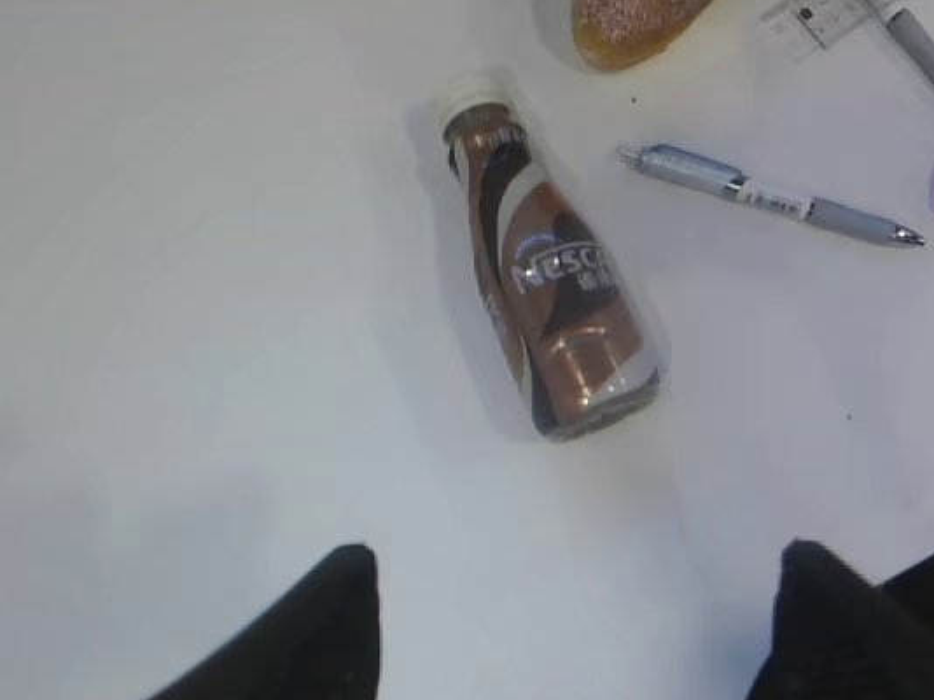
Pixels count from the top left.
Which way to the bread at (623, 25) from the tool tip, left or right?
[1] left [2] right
2
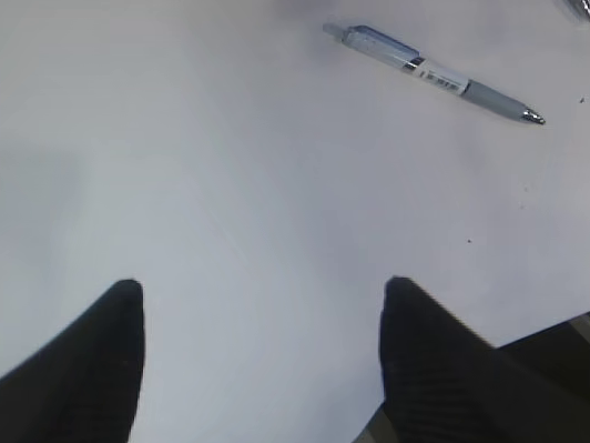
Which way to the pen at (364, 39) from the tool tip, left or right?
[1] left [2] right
2
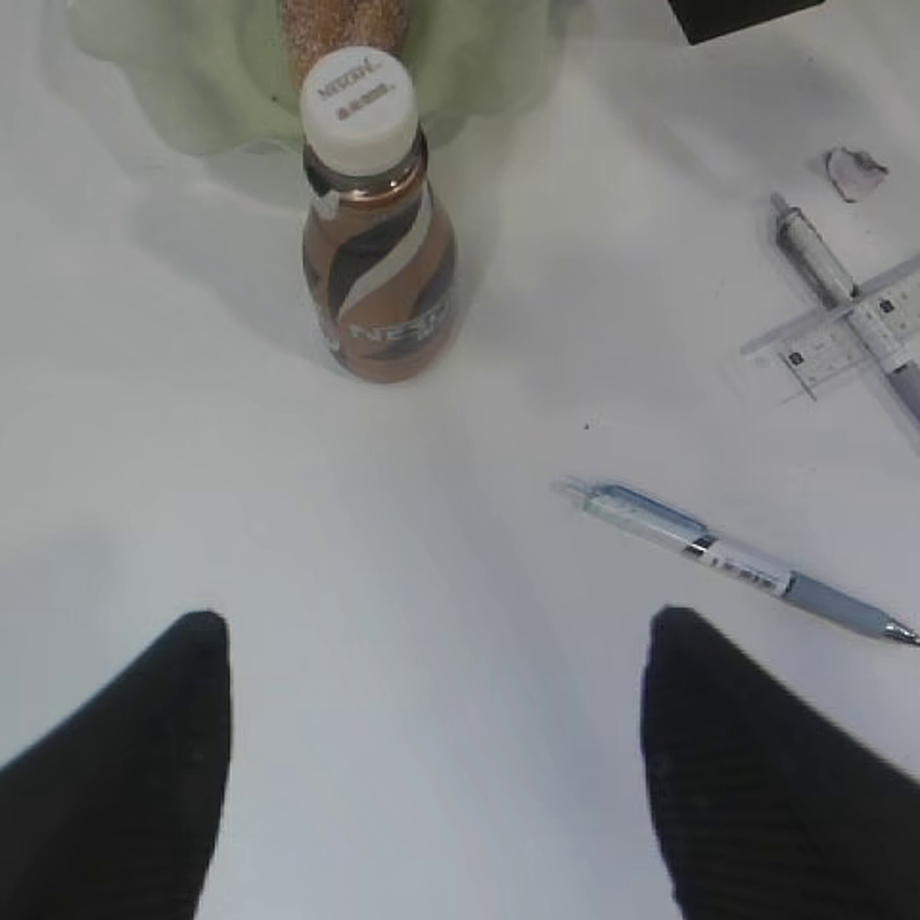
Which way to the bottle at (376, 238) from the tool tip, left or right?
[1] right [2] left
2
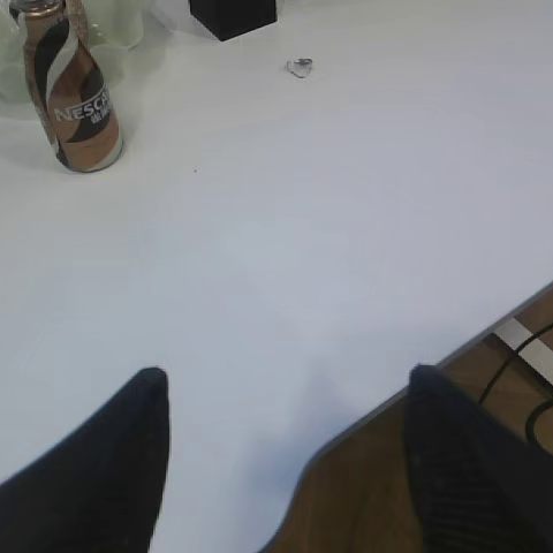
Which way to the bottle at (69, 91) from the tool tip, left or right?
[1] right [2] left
2
